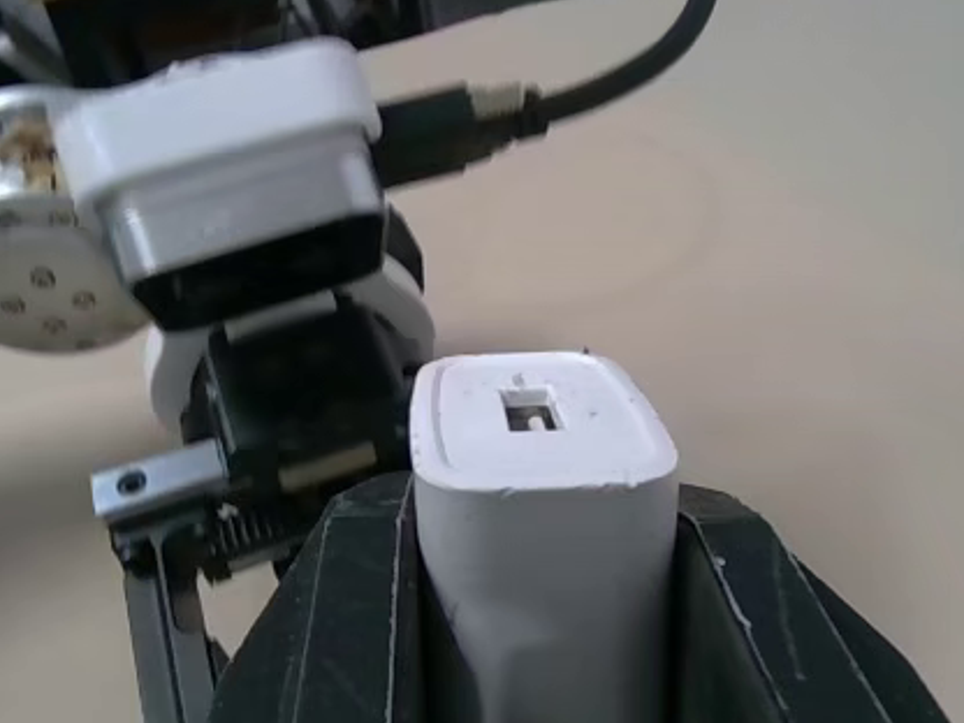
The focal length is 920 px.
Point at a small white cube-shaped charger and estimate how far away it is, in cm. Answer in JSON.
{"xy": [538, 527], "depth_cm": 7.1}
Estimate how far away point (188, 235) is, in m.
0.128
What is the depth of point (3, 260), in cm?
22.5
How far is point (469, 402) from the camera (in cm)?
8.5
